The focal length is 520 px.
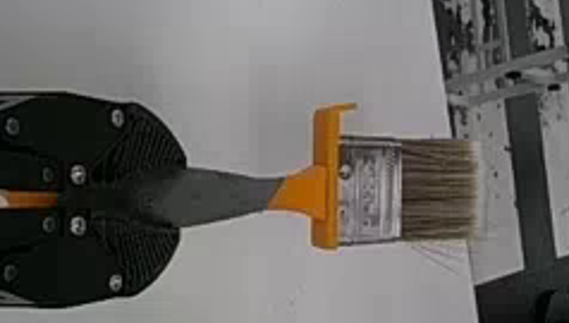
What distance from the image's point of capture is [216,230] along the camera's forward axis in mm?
331

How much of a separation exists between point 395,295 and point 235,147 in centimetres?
18.8

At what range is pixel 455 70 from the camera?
6.289 ft

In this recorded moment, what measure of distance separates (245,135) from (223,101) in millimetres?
26

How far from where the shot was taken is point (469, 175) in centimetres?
25.3

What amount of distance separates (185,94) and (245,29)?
0.229 feet

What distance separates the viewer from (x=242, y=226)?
0.343 m

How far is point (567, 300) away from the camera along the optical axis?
219.2 cm

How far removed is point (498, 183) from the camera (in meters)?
2.013

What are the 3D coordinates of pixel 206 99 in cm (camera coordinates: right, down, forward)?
(-4.8, -3.9, 34.3)

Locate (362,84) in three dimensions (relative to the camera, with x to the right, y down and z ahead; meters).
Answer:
(0.066, -0.064, 0.436)

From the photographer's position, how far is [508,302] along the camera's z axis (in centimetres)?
194.0

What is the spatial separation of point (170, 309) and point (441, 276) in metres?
0.264

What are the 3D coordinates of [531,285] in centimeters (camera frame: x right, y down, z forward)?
(105.2, 52.8, 207.7)

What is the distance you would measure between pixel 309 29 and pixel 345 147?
0.657 feet

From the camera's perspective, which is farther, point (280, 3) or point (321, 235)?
point (280, 3)

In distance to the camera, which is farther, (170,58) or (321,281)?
(321,281)

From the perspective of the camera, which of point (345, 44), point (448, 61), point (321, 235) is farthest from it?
point (448, 61)

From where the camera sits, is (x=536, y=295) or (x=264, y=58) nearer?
(x=264, y=58)

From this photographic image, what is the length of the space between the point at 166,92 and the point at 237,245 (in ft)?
0.344

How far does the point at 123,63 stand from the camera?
1.024 ft

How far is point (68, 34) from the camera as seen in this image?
0.969 ft

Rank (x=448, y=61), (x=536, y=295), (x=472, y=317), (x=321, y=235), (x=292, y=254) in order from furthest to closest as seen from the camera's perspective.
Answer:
(x=536, y=295) > (x=448, y=61) > (x=472, y=317) > (x=292, y=254) > (x=321, y=235)
